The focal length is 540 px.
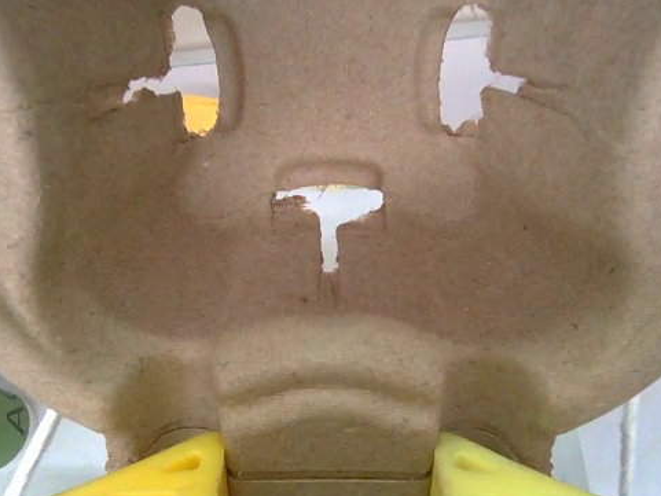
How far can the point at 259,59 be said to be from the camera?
9.3 centimetres

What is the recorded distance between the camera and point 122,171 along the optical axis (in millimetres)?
83

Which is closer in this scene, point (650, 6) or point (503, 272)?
point (650, 6)

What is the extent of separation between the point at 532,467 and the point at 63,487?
0.459 m

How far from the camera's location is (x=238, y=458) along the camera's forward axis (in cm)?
8.1

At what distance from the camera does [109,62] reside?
2.95 inches

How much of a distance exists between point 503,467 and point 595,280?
0.030 meters

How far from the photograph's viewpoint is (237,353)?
82 millimetres

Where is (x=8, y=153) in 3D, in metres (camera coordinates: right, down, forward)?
(-0.038, -0.011, 0.063)

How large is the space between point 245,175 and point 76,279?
0.035 meters

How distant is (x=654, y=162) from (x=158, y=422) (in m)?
0.080

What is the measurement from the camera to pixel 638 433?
400 millimetres

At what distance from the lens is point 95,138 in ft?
0.247

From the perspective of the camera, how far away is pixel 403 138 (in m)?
0.100

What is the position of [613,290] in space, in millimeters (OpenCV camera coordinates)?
(39, 6, 74)

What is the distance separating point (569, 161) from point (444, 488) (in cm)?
5.0

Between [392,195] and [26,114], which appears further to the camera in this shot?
[392,195]

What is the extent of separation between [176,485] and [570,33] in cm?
8.2

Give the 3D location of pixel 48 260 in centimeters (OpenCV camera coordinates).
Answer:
(-3.8, 0.2, 7.2)

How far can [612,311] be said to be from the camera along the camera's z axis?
7.5cm
